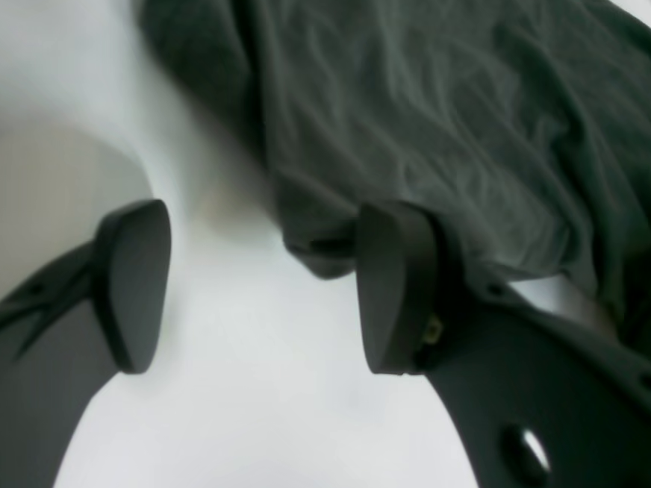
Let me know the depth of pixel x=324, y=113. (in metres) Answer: 0.148 metres
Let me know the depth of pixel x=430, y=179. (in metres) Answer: 0.176 metres
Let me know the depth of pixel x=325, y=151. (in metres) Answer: 0.144 metres
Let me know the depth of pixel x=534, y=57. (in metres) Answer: 0.223 metres
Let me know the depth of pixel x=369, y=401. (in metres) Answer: 0.168 metres
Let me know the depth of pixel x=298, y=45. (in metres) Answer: 0.147 metres
